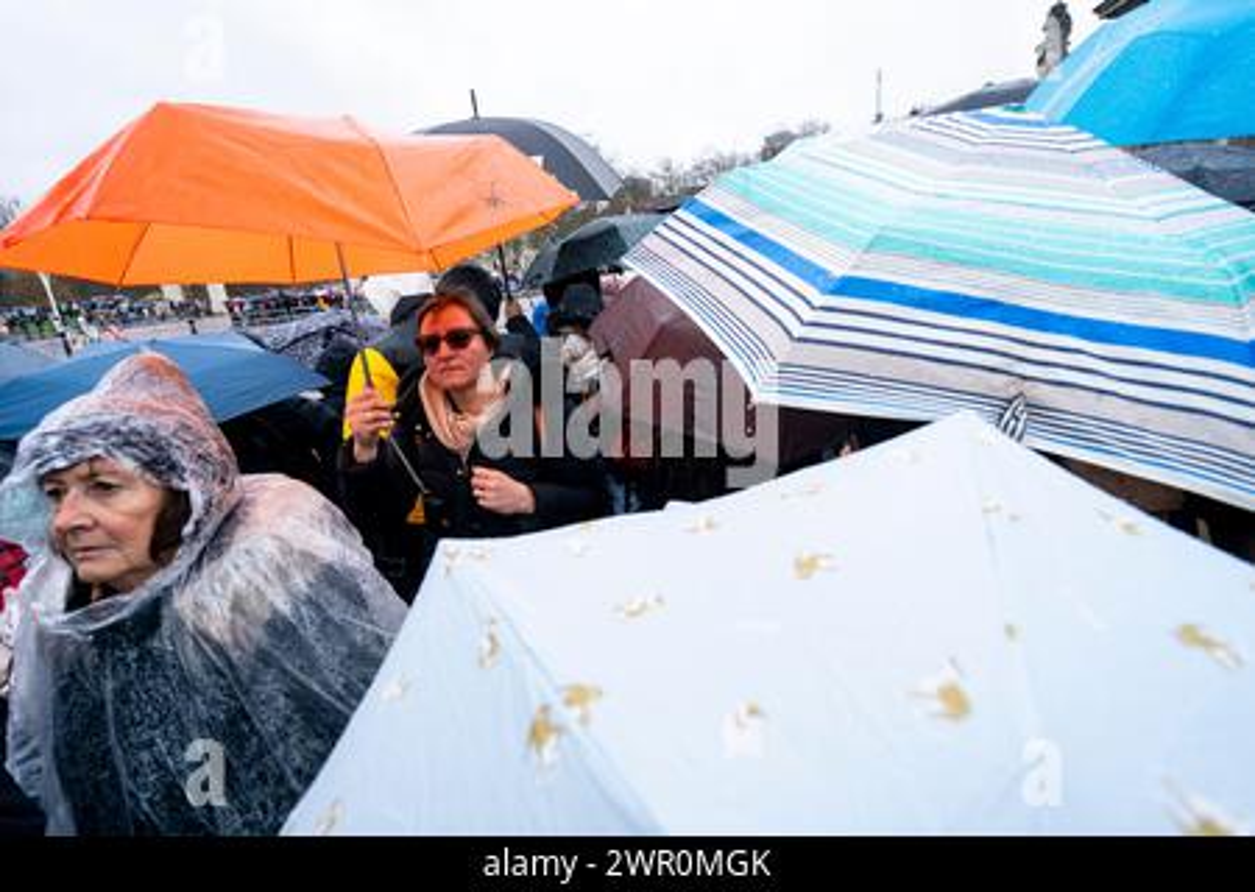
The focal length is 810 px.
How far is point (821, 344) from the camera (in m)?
1.40
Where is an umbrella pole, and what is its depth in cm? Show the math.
Location: (352, 313)
Edges: (336, 243), (372, 388)
Size in pixels = √((372 - 336)² + (388 - 243)²) = 149 px
Real size ≈ 32.0 cm
Depth = focal length × real size / size in pixels = 810 × 32.0 / 149 = 174.0 cm
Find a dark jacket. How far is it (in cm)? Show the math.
Location: (453, 491)
Edges: (344, 494), (603, 486)
Size in pixels = √((603 - 344)² + (494 - 486)²) = 259 px
Real size ≈ 55.2 cm
Depth = focal length × real size / size in pixels = 810 × 55.2 / 259 = 172.6 cm
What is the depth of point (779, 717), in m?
0.75
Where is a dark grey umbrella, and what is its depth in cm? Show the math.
Location: (548, 149)
Edges: (425, 129), (620, 182)
Size in pixels = √((620 - 425)² + (182 - 129)²) = 202 px
Real size ≈ 71.5 cm
Depth = focal length × real size / size in pixels = 810 × 71.5 / 202 = 286.7 cm
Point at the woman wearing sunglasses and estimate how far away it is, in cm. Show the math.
Location: (455, 444)
Edges: (419, 316), (520, 531)
Size in pixels = √((520 - 419)² + (531 - 316)²) = 238 px
Real size ≈ 49.7 cm
Depth = focal length × real size / size in pixels = 810 × 49.7 / 238 = 169.1 cm
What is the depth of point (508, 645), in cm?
83.7
